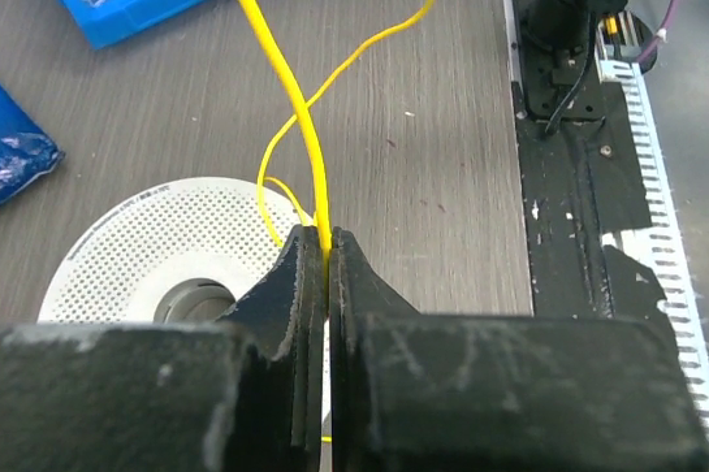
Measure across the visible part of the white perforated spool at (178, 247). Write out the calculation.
Real size ≈ 14.1 cm
Endpoints: (52, 279), (263, 226)
Size in pixels = √((263 − 52)² + (279 − 226)²) = 218 px
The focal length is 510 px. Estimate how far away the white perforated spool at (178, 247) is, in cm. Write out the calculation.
Depth = focal length × real size ÷ size in pixels = 510 × 14.1 ÷ 218 = 33.0 cm
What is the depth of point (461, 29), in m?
0.511
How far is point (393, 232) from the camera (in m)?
0.418
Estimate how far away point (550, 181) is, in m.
0.440
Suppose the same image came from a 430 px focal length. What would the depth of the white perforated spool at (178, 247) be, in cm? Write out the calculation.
Depth = focal length × real size ÷ size in pixels = 430 × 14.1 ÷ 218 = 27.8 cm
